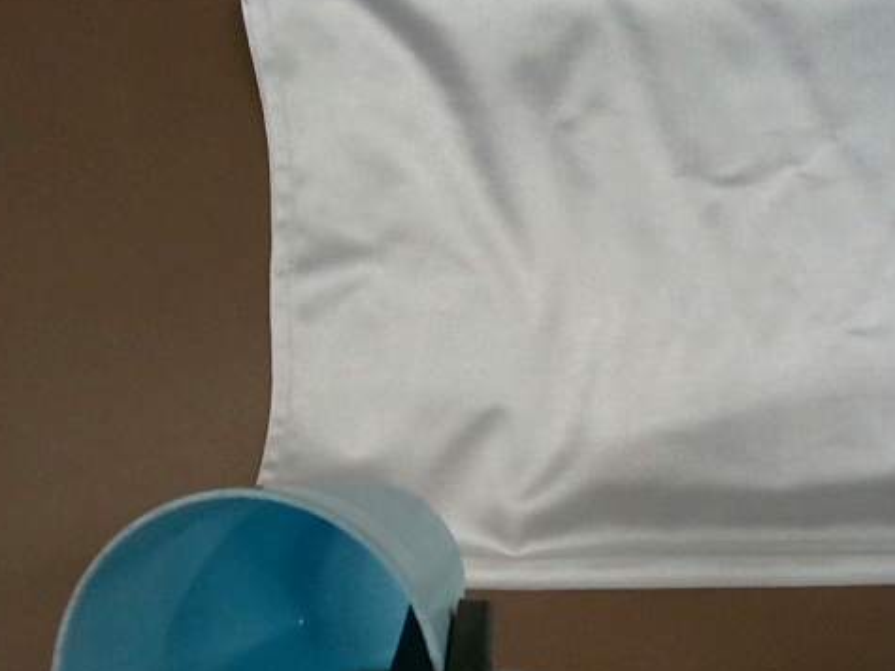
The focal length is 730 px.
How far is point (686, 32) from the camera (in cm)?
38.3
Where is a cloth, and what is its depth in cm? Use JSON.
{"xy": [684, 236], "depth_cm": 38.1}
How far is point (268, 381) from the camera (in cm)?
40.5
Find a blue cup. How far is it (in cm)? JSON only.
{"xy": [236, 590], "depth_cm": 18.5}
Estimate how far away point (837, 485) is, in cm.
36.6
